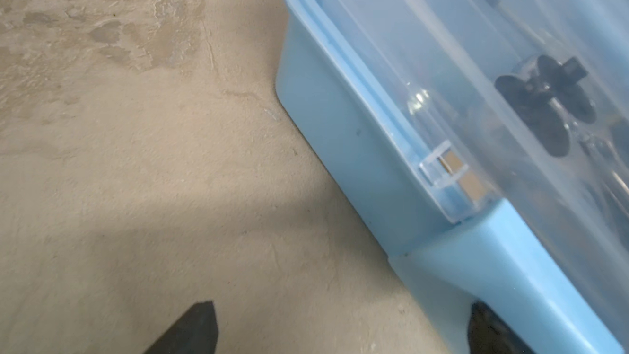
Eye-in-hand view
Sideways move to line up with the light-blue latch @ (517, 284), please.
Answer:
Maybe 5cm right.
